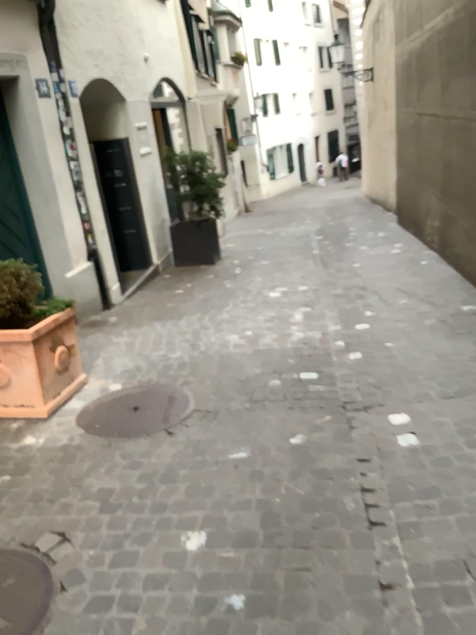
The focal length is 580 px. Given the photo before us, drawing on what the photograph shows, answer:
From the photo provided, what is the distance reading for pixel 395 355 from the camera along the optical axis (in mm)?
3856

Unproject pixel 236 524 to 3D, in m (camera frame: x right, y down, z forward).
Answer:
(0.00, 0.82, 2.30)

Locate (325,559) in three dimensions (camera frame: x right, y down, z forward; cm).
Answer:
(31, 86, 207)

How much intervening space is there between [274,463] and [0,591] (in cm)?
125

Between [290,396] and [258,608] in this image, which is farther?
[290,396]

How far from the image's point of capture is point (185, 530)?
7.55 feet

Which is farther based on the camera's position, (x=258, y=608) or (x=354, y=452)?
(x=354, y=452)

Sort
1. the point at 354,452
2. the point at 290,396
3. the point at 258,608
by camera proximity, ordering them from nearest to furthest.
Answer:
the point at 258,608, the point at 354,452, the point at 290,396

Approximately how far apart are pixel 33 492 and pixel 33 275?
1524mm

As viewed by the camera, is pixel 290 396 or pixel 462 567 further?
pixel 290 396

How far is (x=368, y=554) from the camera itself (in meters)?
2.08

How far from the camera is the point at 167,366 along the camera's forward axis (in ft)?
13.7

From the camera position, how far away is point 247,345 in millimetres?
4459

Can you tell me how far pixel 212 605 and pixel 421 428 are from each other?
4.71 ft

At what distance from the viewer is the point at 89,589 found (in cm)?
206

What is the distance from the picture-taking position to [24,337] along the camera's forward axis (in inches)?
134

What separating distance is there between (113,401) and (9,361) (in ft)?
2.20

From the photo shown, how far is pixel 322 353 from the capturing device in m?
4.11

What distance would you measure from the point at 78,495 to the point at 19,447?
2.32 feet

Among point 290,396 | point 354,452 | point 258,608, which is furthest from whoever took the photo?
point 290,396

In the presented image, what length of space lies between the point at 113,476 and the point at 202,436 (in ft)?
1.74

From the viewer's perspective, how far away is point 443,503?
2294 mm

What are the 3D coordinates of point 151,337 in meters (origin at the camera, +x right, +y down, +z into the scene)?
(-0.73, 0.17, 4.85)
